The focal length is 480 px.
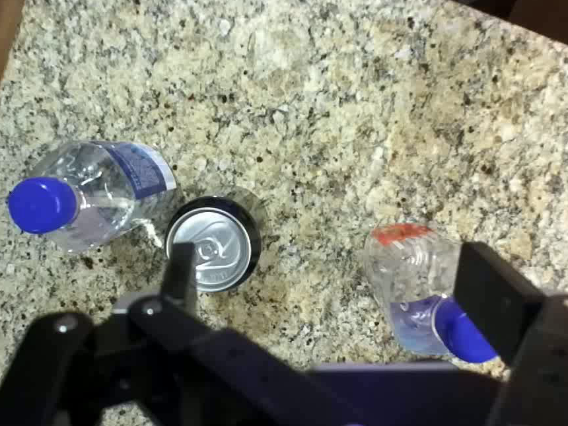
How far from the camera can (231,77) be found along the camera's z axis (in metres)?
0.408

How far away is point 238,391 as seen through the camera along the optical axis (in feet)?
0.267

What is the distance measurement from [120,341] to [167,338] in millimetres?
15

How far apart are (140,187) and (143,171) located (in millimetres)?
22

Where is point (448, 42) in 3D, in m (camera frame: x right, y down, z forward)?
(0.131, -0.137, 0.402)

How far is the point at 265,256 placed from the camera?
42.7 centimetres

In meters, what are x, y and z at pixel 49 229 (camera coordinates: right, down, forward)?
(-0.123, 0.009, 0.243)

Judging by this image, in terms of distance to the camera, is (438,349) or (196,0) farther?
(196,0)

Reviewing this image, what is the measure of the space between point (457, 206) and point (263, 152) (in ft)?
0.552

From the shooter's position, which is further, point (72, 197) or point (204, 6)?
point (204, 6)

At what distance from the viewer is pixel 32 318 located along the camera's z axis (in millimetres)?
438

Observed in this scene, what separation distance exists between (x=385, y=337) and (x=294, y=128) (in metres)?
0.199

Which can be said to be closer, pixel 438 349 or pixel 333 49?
pixel 438 349

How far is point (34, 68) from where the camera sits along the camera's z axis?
0.409 meters

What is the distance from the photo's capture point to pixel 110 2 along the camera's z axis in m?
0.401

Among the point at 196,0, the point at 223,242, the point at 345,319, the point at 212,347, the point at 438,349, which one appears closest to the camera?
the point at 212,347

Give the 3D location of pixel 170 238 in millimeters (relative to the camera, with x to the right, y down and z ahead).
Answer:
(-73, 17, 305)

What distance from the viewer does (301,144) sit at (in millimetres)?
414

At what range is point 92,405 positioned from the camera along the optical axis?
0.108 metres

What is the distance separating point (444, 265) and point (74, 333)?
25.0 cm

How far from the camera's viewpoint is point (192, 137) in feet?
1.361

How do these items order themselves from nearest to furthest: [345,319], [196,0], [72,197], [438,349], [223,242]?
[72,197], [438,349], [223,242], [196,0], [345,319]

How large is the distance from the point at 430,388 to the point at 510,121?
0.365m
